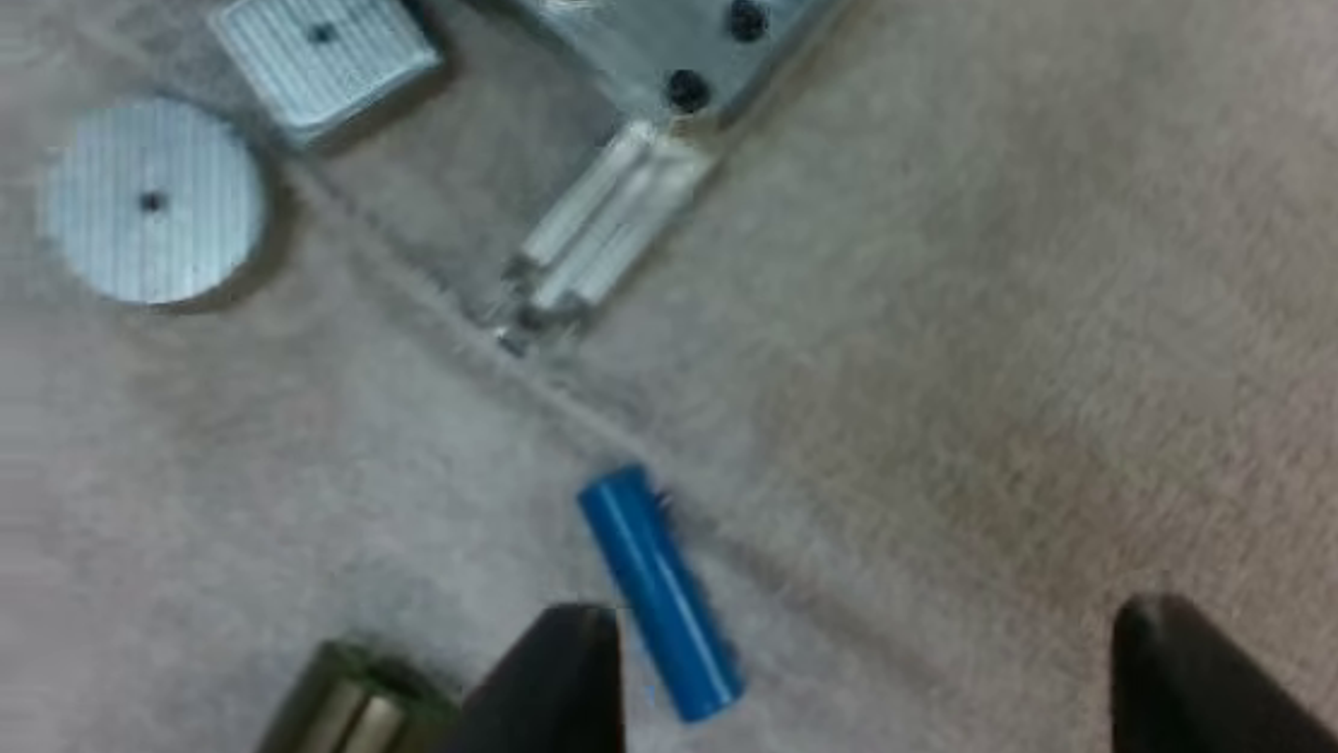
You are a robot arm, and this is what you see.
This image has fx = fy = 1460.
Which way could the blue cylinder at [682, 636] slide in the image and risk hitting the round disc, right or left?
Left
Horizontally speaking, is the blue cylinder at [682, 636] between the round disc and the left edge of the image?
No
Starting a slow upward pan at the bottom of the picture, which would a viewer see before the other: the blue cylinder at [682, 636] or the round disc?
The blue cylinder
